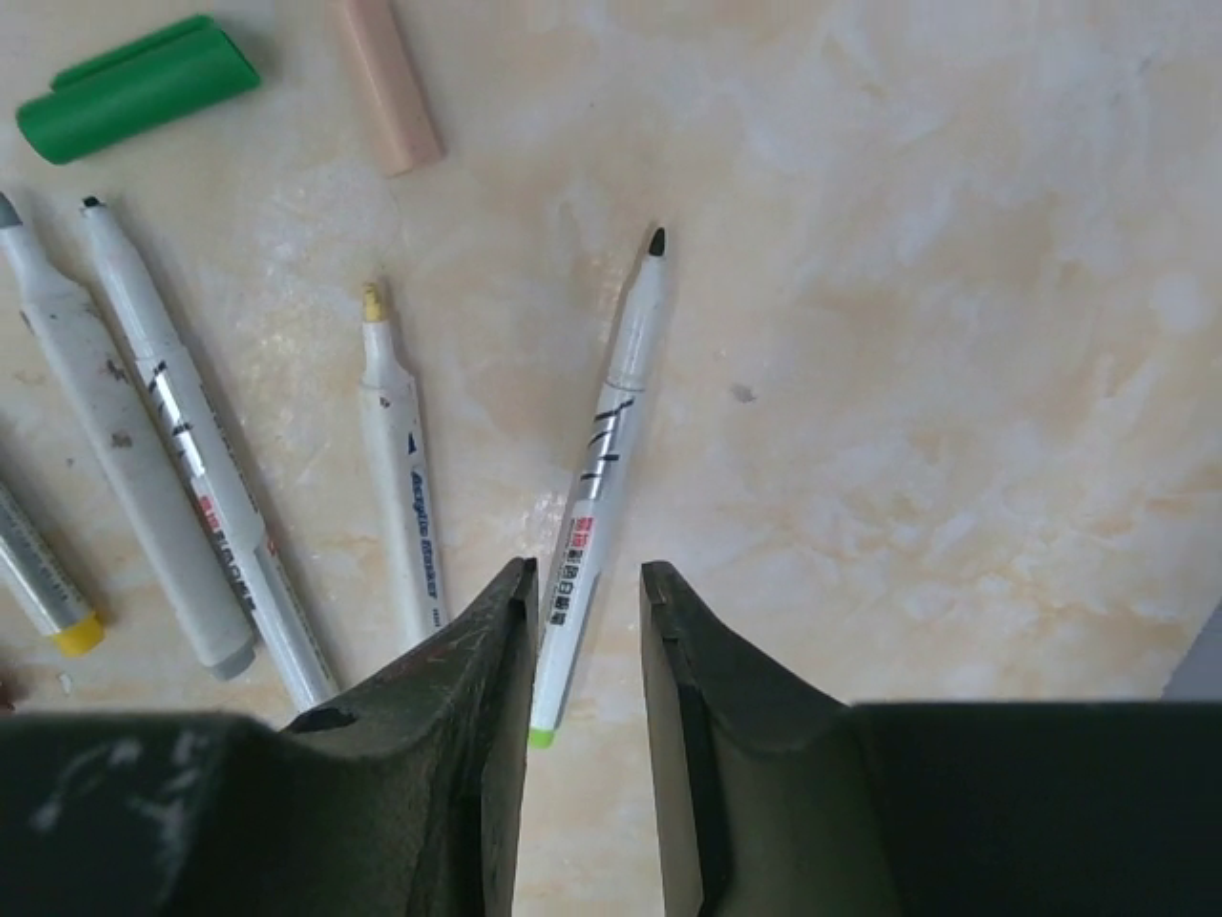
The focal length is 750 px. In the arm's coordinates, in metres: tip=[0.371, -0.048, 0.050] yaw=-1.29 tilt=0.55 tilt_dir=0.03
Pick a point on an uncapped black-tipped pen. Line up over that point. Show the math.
Uncapped black-tipped pen: at (615, 392)
Going straight down, the gripper lands at: (575, 509)
Gap right in the image ~ 0.009 m
Gap up in the image ~ 0.028 m
Image right, in the arm's axes = (cos(yaw), sin(yaw)) = (cos(-1.29), sin(-1.29)) = (0.277, -0.961)
Image up, in the arm's axes = (-sin(yaw), cos(yaw)) = (0.961, 0.277)
Move = gap right * image right + gap up * image up = 0.009 * (0.277, -0.961) + 0.028 * (0.961, 0.277) = (0.029, -0.001) m
Goal = tip + move = (0.371, -0.048) + (0.029, -0.001) = (0.400, -0.049) m
Length of the move = sqrt(0.029**2 + (-0.001)**2) = 0.029 m
Lined up to begin with (within 0.02 m)? 0.029 >= 0.02, so no
